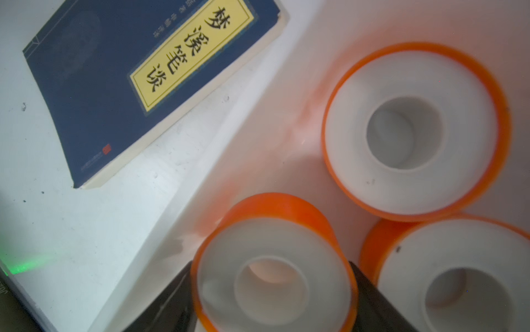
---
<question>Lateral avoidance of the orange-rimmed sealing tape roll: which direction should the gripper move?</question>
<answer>left</answer>
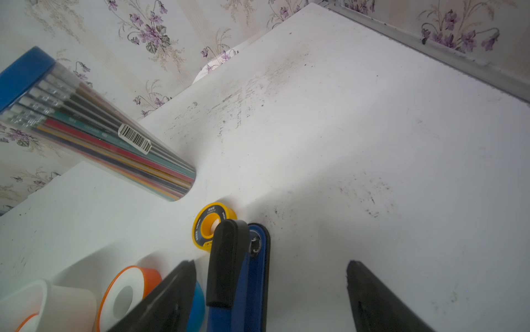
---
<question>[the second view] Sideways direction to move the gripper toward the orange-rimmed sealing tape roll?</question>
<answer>left</answer>
